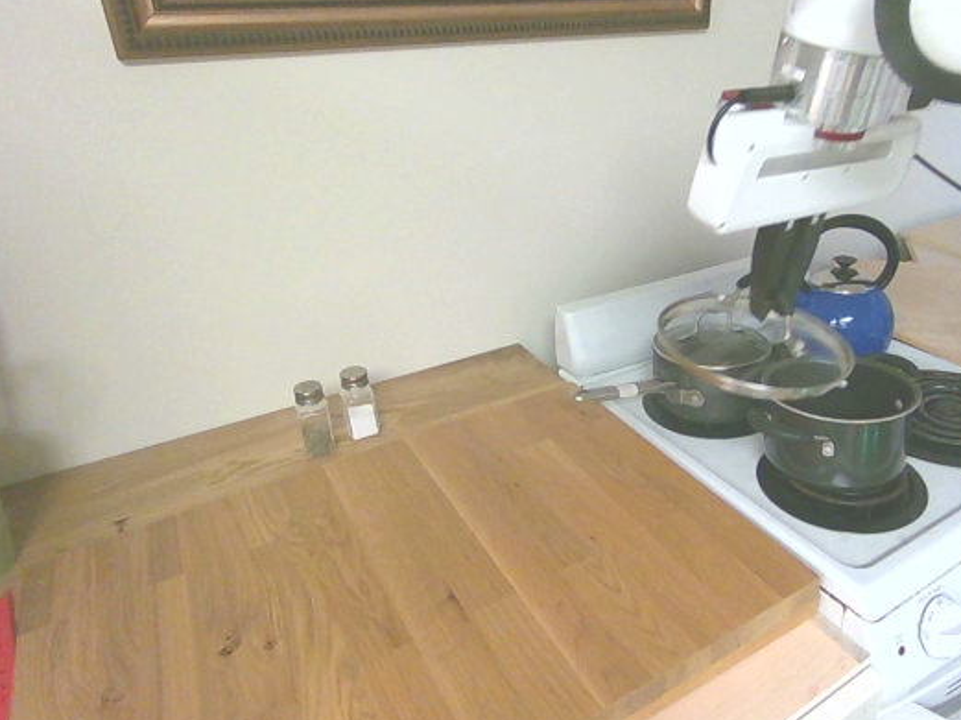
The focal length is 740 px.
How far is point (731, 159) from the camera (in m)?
0.490
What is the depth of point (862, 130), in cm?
52.3
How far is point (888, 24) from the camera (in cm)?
38.3
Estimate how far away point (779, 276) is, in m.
0.594
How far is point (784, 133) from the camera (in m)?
0.498
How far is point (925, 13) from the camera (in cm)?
36.0
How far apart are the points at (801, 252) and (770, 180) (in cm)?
9.8
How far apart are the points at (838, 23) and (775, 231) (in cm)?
15.5
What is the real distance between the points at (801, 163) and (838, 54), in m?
0.079
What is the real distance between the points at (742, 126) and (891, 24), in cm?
12.3
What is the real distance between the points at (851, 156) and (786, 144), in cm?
7.8
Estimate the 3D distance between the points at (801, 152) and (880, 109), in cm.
5.7
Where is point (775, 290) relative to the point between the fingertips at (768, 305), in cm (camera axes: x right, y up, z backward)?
-0.1, 1.1, 2.5
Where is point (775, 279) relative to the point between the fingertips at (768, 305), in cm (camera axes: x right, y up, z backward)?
-0.3, 2.0, 3.4
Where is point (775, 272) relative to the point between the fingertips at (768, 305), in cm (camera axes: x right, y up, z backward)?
-0.4, 2.5, 3.9
